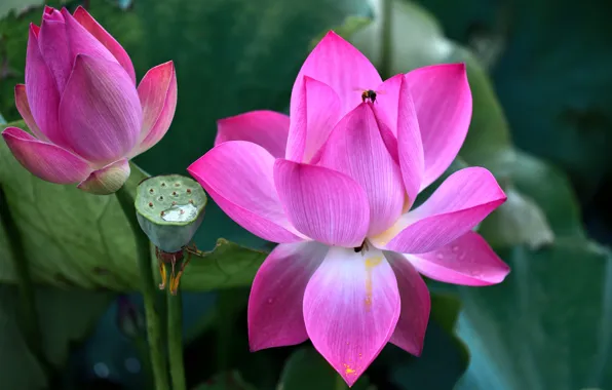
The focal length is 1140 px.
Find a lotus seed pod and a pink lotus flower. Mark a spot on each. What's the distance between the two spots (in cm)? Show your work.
Lotus seed pod: at (169, 210), depth: about 69.4 cm
Pink lotus flower: at (354, 204), depth: about 73.0 cm
Offset across the image: about 11.4 cm
Depth offset = 73.0 - 69.4 = 3.6 cm
Distance = sqrt(offset across the image^2 + depth offset^2) = sqrt(11.4^2 + 3.6^2) = 12.0 cm
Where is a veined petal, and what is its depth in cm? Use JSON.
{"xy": [409, 145], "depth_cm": 74.6}
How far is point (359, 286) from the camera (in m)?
0.76
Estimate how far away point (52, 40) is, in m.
0.70
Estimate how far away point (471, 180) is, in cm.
76.6
